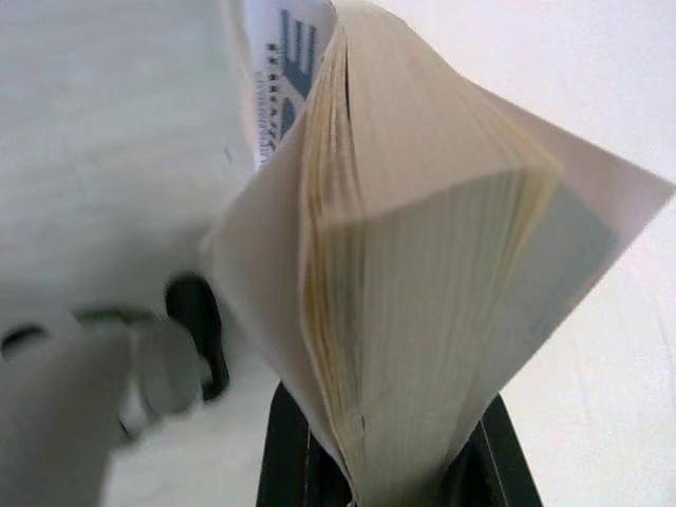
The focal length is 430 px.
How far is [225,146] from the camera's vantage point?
629 mm

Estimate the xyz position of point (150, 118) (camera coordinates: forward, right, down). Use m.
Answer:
(0.614, -0.267, -0.181)

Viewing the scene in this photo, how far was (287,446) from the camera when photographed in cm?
6.4

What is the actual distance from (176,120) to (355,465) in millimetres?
639

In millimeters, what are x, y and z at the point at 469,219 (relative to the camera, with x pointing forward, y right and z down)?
(58, 18, -4)

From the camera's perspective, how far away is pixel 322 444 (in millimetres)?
64

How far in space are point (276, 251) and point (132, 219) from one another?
648 mm

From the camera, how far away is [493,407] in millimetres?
68

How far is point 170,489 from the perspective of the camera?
63.9 centimetres

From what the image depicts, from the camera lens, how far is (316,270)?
5.7cm

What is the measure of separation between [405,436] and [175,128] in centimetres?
63.8

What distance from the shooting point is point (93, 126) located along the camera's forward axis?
60.6 centimetres

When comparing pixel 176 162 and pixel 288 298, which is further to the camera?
pixel 176 162

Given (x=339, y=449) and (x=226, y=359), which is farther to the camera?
(x=226, y=359)

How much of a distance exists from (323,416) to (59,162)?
705 millimetres

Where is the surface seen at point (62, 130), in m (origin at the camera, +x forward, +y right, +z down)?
(0.609, -0.388, -0.163)

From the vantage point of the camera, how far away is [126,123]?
61.0 cm

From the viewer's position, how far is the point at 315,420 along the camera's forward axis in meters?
0.062

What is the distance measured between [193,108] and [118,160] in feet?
0.435
